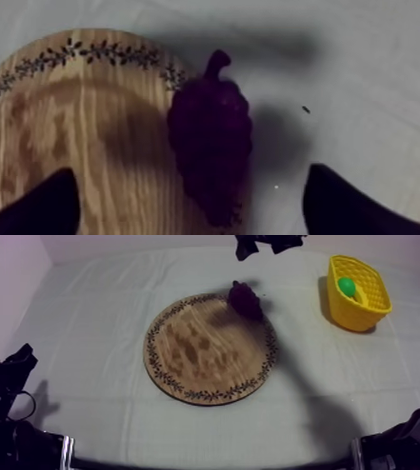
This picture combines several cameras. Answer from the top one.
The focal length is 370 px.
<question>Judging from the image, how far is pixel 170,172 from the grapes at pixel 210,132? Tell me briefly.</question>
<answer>Estimated: 2.9 inches.</answer>
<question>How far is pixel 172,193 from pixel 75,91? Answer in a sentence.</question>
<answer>The distance is about 5.1 inches.</answer>
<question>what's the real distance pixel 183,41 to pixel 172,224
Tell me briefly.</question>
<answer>Estimated: 6.4 inches.</answer>
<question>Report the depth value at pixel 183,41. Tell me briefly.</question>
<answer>Somewhere near 12.8 inches.</answer>
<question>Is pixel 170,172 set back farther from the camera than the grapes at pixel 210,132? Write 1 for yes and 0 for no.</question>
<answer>1</answer>
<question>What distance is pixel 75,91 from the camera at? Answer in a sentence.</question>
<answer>I'd estimate 12.8 inches.</answer>
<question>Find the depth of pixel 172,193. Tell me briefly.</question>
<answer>12.3 inches or so.</answer>
